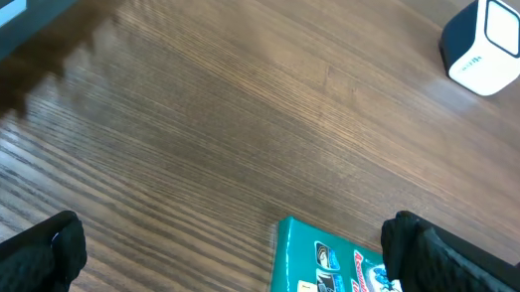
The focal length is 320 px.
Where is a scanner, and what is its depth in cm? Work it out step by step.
Location: (482, 44)
Opposite edges: (457, 83), (513, 8)
Size in pixels = sqrt((513 - 457)**2 + (83 - 8)**2) = 94 px
Actual size ~ 14.0 cm
Distance from the camera = focal length * actual size / size in pixels = 320 * 14.0 / 94 = 47.7 cm
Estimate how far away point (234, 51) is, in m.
0.307
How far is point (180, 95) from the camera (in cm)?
25.3
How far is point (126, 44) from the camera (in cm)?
25.8
